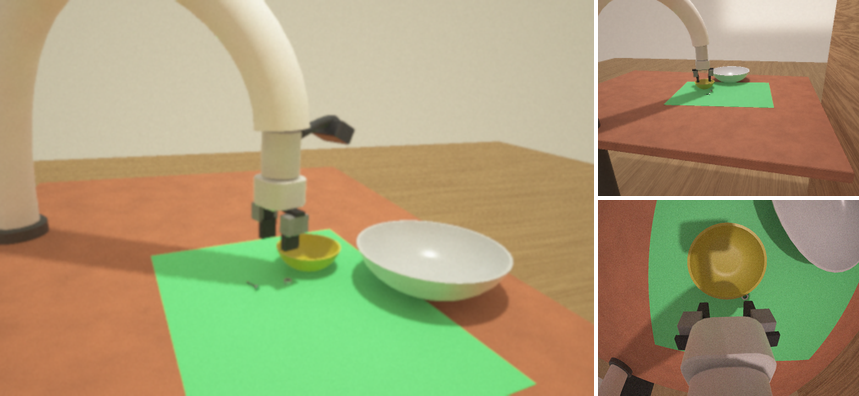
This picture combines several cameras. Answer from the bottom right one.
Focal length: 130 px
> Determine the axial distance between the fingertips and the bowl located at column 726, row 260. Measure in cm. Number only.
4.0
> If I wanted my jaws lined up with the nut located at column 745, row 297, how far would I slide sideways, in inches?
right 1.1
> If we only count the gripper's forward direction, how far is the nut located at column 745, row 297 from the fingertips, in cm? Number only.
4.3
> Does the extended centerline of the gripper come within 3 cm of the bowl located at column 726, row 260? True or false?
false
